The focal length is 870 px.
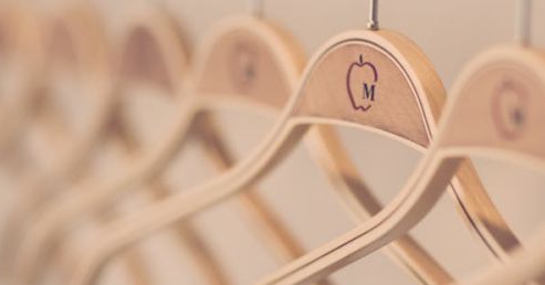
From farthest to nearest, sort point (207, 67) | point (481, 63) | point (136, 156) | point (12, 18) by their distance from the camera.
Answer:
point (12, 18) > point (136, 156) > point (207, 67) > point (481, 63)

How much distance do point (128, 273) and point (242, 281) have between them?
5.1 inches

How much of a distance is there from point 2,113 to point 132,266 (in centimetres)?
24

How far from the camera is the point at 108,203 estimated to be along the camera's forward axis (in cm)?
81

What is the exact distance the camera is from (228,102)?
2.27 feet

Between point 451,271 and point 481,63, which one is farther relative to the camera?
point 451,271

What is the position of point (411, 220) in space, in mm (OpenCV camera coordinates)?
(85, 47, 530)

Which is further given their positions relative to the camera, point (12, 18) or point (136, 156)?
point (12, 18)

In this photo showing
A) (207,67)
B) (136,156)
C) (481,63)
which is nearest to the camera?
(481,63)

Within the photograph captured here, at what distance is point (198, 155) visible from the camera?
104 cm

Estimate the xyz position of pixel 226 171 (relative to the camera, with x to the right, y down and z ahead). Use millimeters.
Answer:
(-36, 23, 694)

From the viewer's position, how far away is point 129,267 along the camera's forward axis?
1.01 meters

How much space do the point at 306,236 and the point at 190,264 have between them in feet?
0.60

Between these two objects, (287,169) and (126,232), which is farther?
(287,169)

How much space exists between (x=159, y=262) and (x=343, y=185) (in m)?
0.53

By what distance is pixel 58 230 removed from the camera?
2.90ft

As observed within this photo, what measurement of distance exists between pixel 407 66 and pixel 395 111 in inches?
1.3

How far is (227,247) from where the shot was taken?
1020mm

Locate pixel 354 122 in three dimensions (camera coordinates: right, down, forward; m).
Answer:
(0.05, -0.01, 0.57)

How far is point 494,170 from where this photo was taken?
73cm

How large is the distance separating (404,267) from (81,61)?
464 mm

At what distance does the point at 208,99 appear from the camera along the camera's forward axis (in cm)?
71

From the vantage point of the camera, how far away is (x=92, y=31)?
0.91 metres
